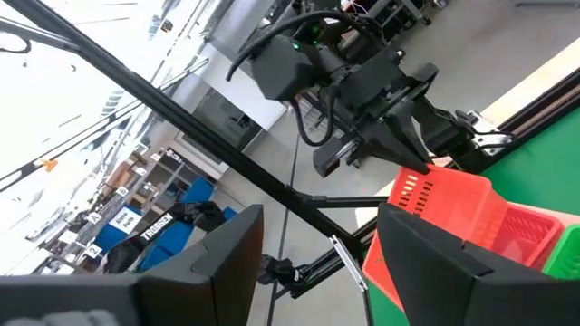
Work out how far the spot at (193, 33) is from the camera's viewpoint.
Approx. 464 cm.
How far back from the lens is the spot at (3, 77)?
Approx. 262 cm.
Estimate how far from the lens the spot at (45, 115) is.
Approx. 316 cm.
